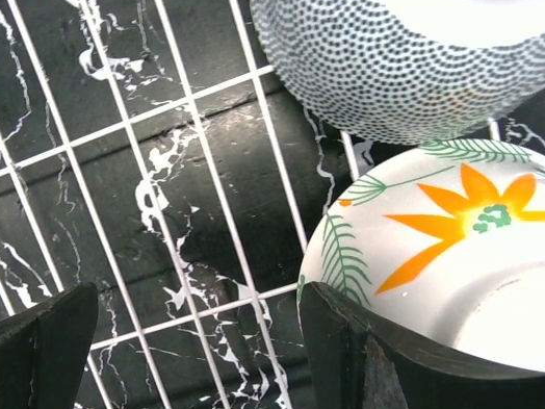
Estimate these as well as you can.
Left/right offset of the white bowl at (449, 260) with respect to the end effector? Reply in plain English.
Relative to the jaws, the side-to-side position of the white bowl at (449, 260) is 3.1 inches to the right.
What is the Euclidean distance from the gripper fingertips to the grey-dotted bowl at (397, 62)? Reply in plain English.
The Euclidean distance from the gripper fingertips to the grey-dotted bowl at (397, 62) is 3.7 inches.
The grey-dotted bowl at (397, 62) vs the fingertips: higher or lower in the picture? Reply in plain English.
In the picture, the grey-dotted bowl at (397, 62) appears higher than the fingertips.
